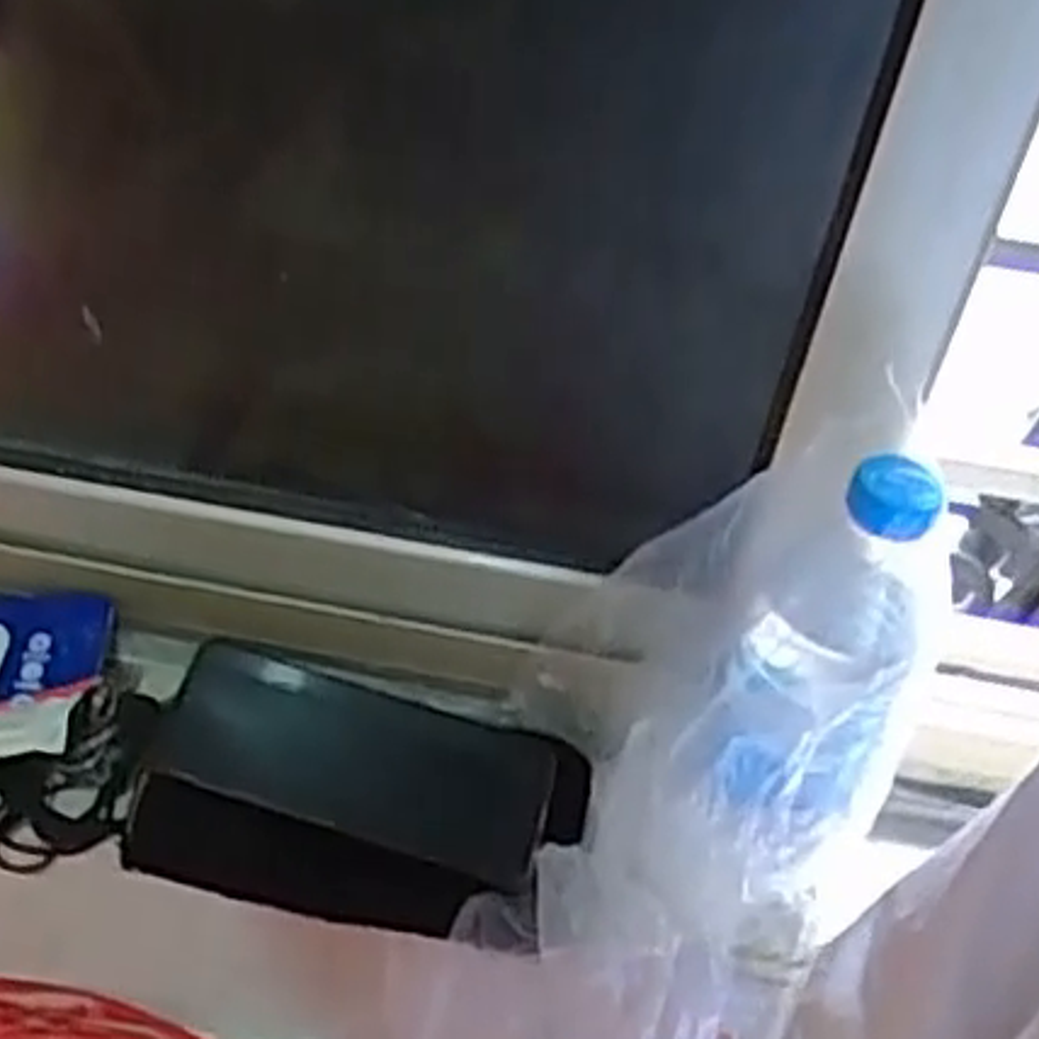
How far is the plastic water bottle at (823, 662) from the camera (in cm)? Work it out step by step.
Endpoints: (882, 448), (772, 870)
Physical size ≈ 17.1 cm
Size in the image = sqrt((882 - 772)^2 + (870 - 448)^2) = 436 px
Focal length ≈ 1450 px
Depth = focal length * physical size / size in the image = 1450 * 17.1 / 436 = 56.9 cm
